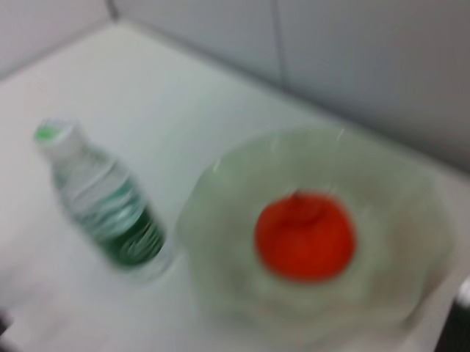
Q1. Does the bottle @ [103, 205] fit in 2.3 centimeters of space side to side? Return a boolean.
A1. False

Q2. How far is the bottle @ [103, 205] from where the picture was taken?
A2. 33.9 centimeters.

